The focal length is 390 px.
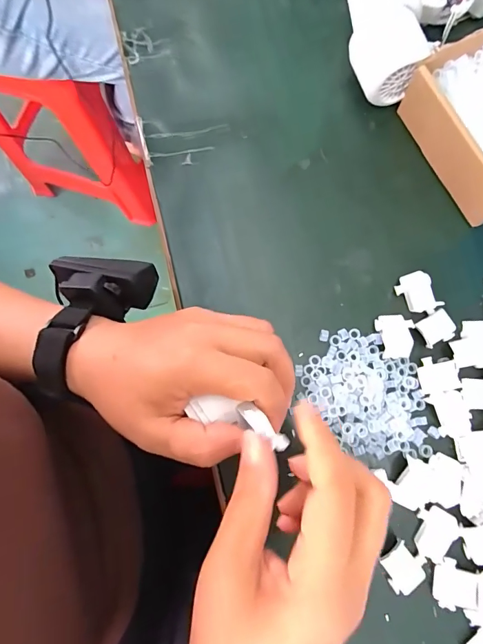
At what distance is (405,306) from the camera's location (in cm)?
29.9

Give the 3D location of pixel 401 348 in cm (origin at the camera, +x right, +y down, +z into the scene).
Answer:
(12.7, 2.0, 28.8)

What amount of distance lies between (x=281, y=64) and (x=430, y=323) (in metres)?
0.27

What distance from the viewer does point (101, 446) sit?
369 mm

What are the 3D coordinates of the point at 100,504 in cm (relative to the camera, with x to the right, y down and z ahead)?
(-11.4, 15.2, 34.9)

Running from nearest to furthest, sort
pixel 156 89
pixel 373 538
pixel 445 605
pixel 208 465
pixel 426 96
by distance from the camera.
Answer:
pixel 373 538
pixel 208 465
pixel 445 605
pixel 426 96
pixel 156 89

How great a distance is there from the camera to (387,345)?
289mm

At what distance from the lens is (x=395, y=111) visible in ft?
1.09

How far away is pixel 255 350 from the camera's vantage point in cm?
23.1

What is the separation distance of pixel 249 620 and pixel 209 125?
13.43 inches

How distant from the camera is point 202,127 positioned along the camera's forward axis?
1.095ft

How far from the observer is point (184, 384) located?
219mm

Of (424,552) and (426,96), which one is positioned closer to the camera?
(424,552)

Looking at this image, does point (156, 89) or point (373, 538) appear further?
point (156, 89)

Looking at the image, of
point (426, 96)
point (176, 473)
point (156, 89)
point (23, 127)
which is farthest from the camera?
point (23, 127)

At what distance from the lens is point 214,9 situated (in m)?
0.35

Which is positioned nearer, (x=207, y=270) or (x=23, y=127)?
(x=207, y=270)

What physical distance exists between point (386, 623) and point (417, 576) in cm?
3.8

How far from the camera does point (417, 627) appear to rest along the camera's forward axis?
0.26 metres

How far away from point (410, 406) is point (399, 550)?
0.10 m

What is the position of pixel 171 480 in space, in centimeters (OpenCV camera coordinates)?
(-7.3, 17.7, 45.7)

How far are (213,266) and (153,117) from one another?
0.14 meters

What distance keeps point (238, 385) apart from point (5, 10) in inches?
25.82
